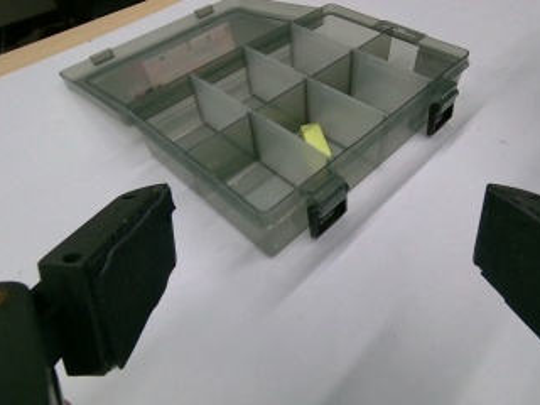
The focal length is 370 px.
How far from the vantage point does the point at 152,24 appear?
40.5 centimetres

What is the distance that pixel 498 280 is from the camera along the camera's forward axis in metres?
0.087

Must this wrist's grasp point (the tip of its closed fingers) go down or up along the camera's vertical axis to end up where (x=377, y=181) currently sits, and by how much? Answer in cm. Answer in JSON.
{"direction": "up", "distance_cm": 2.1}

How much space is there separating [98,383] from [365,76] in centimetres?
24.4

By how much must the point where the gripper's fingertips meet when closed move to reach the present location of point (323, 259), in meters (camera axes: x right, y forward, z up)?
(0.010, 0.085, -0.023)

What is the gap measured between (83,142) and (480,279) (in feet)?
0.918

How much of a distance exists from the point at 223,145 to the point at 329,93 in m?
0.075

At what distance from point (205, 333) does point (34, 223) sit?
0.135m

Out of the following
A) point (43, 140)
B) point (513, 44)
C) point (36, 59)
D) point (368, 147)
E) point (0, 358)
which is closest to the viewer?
point (0, 358)

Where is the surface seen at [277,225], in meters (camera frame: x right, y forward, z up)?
(0.004, 0.183, -0.011)

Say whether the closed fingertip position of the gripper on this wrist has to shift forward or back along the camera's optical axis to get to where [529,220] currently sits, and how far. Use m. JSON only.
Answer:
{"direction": "back", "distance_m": 0.036}

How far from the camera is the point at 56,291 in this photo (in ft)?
0.226

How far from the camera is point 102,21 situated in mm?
443

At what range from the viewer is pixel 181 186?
244 mm

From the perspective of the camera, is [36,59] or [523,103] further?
[36,59]

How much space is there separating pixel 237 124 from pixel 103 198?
0.329ft

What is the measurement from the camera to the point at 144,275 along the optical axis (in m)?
0.086

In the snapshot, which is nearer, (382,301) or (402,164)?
(382,301)

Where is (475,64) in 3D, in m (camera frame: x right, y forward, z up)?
(0.179, 0.305, 0.121)

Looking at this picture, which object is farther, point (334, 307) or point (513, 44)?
point (513, 44)

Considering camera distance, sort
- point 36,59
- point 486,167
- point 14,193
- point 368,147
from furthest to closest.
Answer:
point 36,59
point 14,193
point 486,167
point 368,147

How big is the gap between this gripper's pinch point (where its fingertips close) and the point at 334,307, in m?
0.081

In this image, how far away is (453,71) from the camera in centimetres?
23.3

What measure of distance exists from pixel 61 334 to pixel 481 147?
10.17 inches

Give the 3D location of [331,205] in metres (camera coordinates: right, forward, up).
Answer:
(0.033, 0.191, -0.001)

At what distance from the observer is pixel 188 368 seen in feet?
0.554

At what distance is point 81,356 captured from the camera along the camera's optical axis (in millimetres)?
72
